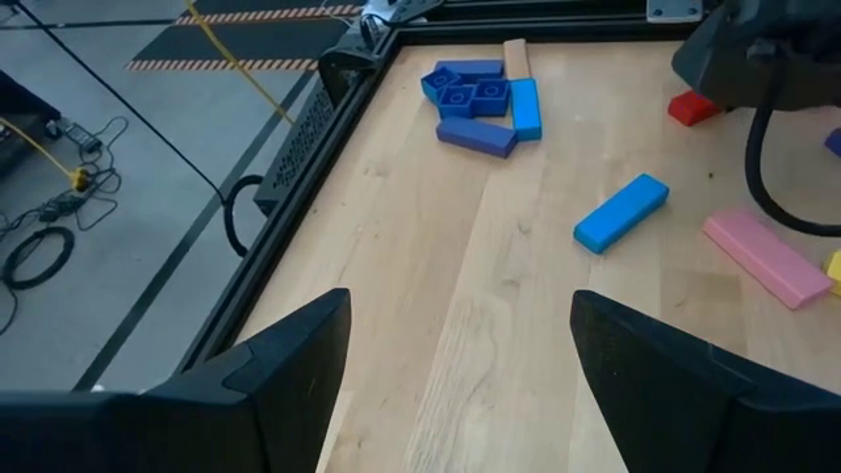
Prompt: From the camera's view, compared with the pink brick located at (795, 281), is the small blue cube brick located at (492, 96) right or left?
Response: left

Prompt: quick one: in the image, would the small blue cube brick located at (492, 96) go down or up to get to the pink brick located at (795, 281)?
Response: down

